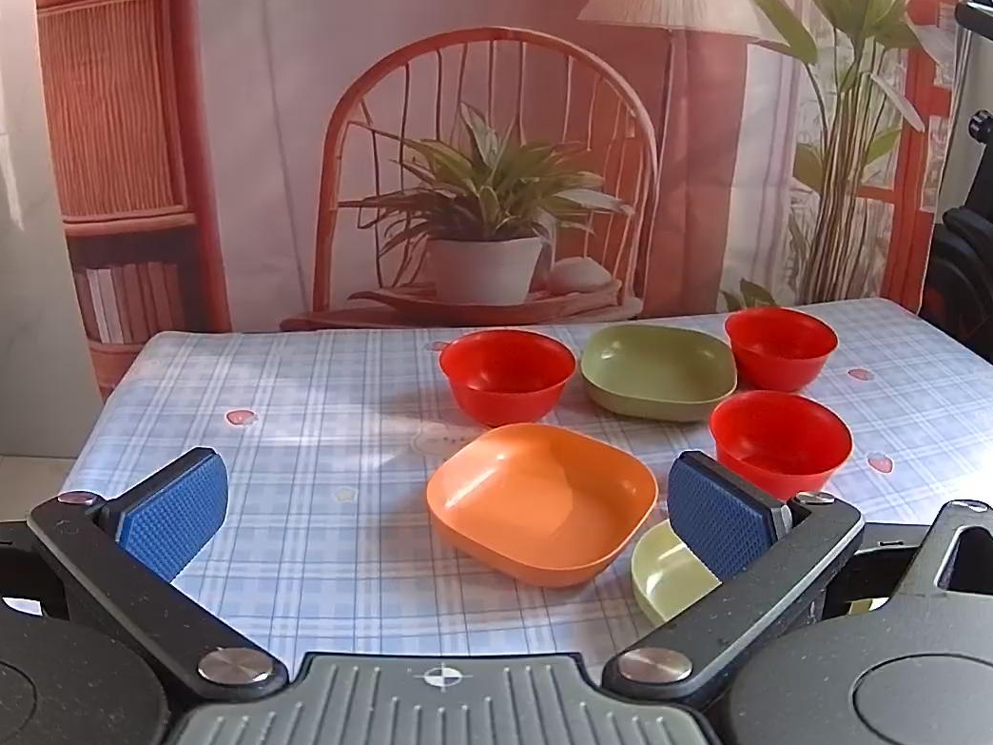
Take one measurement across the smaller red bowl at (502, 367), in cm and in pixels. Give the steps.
True size ≈ 11.0 cm
Edge pixels: (449, 381), (573, 371)
Size in pixels = √((573 - 449)² + (381 - 371)²) = 124 px
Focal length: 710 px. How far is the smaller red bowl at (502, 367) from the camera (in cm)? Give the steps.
Depth = focal length · true size / size in pixels = 710 · 11.0 / 124 = 63.0 cm
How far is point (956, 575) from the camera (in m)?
0.076
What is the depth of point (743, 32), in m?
0.795
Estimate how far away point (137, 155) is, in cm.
77.9
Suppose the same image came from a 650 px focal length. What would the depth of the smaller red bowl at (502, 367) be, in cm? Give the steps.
Depth = focal length · true size / size in pixels = 650 · 11.0 / 124 = 57.7 cm
